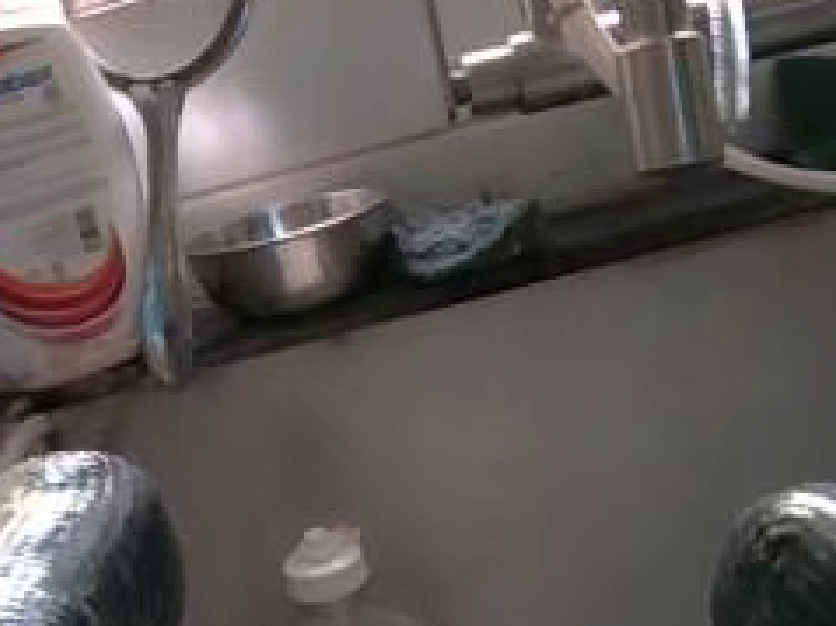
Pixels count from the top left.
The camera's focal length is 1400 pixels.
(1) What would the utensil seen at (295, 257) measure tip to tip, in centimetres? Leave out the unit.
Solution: 7.5
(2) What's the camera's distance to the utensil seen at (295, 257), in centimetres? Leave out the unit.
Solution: 53.1
